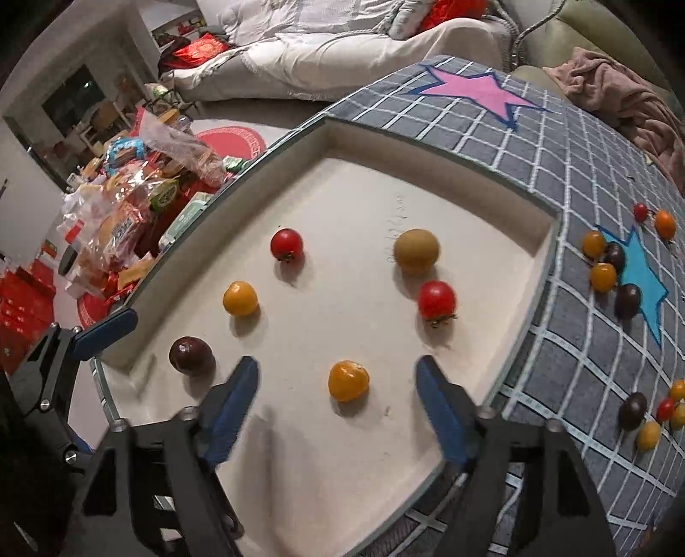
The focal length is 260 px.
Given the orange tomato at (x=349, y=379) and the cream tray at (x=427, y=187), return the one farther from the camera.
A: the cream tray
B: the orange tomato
A
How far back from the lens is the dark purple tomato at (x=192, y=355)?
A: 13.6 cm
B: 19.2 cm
A
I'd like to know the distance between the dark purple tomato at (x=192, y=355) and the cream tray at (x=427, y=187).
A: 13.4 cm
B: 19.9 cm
B
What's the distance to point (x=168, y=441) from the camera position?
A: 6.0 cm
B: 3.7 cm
A
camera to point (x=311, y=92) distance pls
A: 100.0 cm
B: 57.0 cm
A
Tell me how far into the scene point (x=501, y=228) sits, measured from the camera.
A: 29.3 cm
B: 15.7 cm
B
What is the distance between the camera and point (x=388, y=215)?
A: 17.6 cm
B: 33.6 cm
A
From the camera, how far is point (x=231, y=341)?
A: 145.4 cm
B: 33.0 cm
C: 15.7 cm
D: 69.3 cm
C
